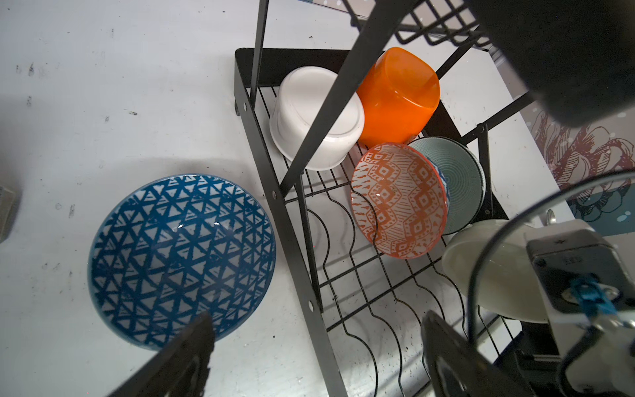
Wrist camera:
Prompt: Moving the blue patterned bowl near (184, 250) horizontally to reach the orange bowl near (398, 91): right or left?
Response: right

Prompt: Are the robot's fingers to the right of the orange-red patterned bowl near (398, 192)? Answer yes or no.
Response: no

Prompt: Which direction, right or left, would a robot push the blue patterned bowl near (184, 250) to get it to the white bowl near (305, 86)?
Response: right

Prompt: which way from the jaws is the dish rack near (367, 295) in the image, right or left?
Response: right

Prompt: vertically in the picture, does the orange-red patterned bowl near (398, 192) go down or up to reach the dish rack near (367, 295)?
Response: down

